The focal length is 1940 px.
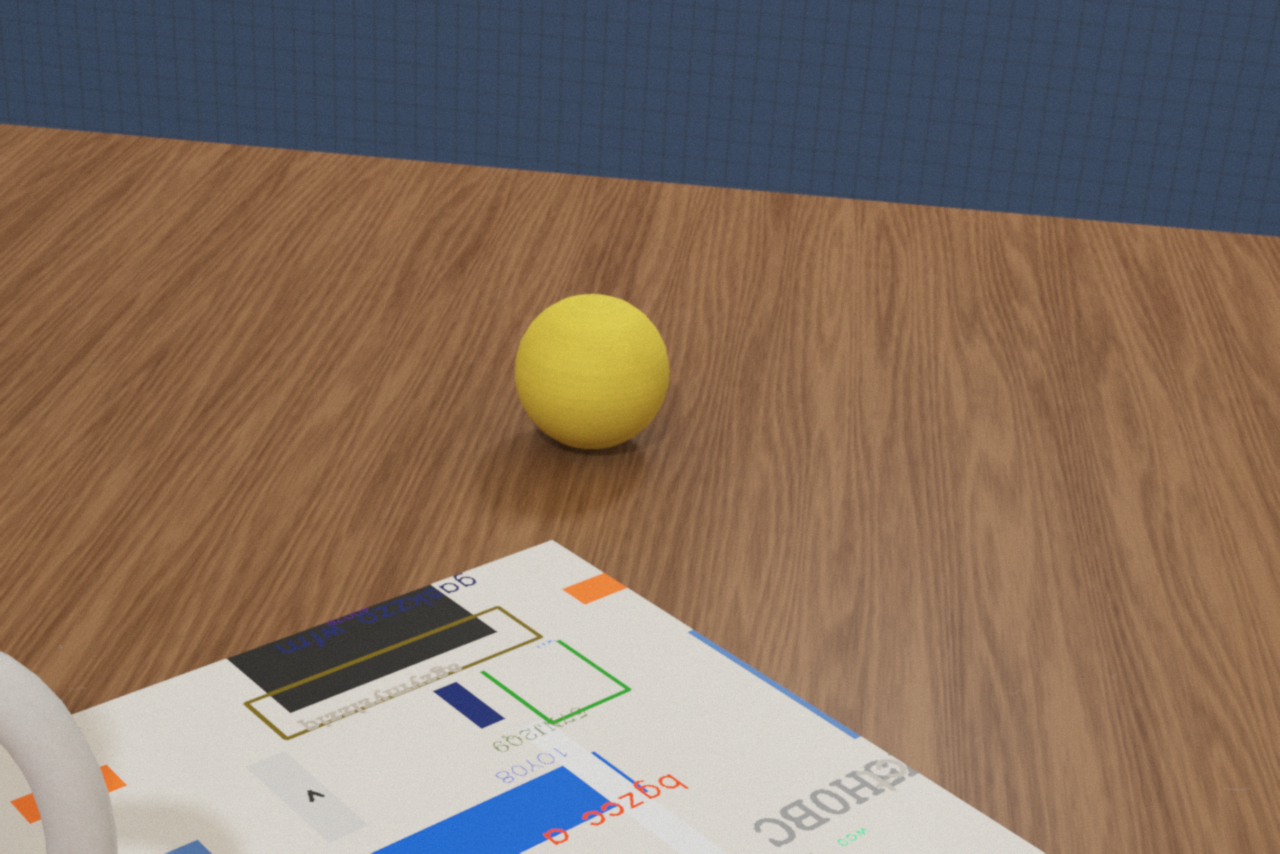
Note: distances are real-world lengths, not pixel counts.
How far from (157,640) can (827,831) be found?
0.549ft

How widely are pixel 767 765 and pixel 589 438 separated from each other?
0.537ft

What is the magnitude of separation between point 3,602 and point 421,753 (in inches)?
5.19

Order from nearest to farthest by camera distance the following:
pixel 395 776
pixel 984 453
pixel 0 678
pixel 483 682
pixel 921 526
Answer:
1. pixel 0 678
2. pixel 395 776
3. pixel 483 682
4. pixel 921 526
5. pixel 984 453

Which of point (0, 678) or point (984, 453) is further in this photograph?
point (984, 453)

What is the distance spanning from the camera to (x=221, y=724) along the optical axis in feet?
1.25

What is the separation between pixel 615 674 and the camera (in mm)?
406

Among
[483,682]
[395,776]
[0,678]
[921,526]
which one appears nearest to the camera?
[0,678]

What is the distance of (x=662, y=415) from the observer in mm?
564

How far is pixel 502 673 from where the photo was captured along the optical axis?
405mm

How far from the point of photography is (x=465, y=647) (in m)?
0.41

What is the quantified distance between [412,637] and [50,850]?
0.14 meters

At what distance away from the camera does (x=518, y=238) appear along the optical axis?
690 mm

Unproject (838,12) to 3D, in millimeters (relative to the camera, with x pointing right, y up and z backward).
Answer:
(278, 581, -2717)

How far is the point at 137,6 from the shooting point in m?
2.92

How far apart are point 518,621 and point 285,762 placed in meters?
0.07

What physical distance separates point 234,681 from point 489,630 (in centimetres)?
5.6

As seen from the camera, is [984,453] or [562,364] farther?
[984,453]

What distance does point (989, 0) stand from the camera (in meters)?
2.67

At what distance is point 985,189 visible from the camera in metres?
2.78

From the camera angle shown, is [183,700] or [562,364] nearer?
[183,700]

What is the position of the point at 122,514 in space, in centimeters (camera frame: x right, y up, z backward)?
(-13.2, -2.2, -49.4)

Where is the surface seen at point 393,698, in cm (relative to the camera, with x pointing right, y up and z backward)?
(-5.0, -5.5, -39.4)
